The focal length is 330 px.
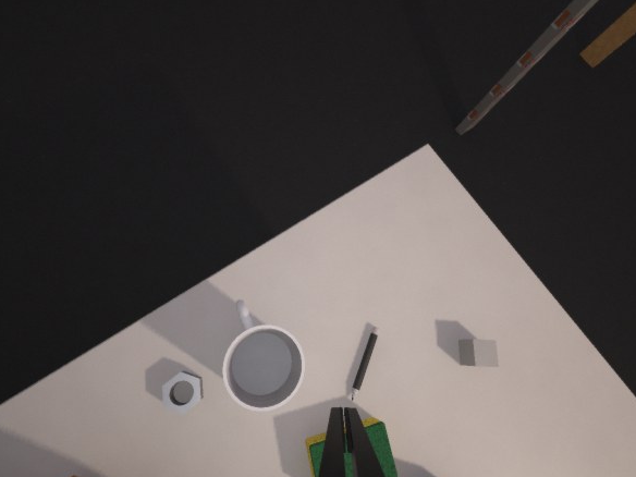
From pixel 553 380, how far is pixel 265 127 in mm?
1331

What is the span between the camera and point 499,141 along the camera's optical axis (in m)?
1.693

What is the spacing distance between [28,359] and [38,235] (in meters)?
0.406

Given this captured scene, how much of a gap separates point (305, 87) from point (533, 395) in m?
1.489

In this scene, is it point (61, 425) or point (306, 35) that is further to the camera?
point (306, 35)

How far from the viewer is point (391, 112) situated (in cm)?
161.9

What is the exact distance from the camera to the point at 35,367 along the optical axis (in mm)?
1044

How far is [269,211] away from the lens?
1344 mm

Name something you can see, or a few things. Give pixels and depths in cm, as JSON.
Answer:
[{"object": "mug", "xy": [263, 365], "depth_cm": 40.7}, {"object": "nut", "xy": [170, 398], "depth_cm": 36.7}, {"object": "cube", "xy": [478, 353], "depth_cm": 43.0}, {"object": "pen", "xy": [365, 361], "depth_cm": 42.5}]

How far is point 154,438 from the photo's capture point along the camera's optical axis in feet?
1.206

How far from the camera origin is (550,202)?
5.348 feet

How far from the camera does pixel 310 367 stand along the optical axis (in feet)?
1.377

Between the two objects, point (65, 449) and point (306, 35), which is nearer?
point (65, 449)

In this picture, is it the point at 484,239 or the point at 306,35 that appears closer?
the point at 484,239

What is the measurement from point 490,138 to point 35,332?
2.040 metres

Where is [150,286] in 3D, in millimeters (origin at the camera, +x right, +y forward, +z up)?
(-582, 1176, -169)

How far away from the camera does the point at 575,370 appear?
1.589ft

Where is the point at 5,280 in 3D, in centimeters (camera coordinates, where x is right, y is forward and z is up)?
(-100.9, 110.4, -13.6)
